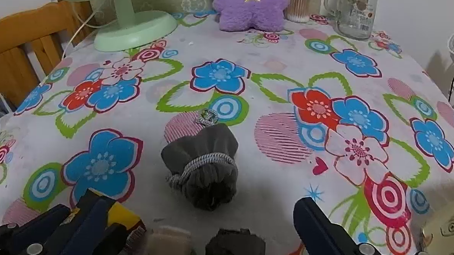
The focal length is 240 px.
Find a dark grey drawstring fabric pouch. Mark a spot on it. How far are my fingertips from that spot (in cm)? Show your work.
Where the fingertips would meet: pixel (202, 198), depth ≈ 12.9 cm
Dark grey drawstring fabric pouch: pixel (201, 164), depth ≈ 14.8 cm
Forward = object depth - fingertip depth = 14.8 - 12.9 = 1.9 cm
Right of the fingertips ≈ -0.1 cm
Down from the fingertips ≈ -1.7 cm
Straight-line distance = √(forward² + right² + down²) = √(1.9² + (-0.1)² + (-1.7)²) = 2.6 cm
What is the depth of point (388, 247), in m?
0.119
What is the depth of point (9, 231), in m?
0.100
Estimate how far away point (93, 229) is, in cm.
9.3
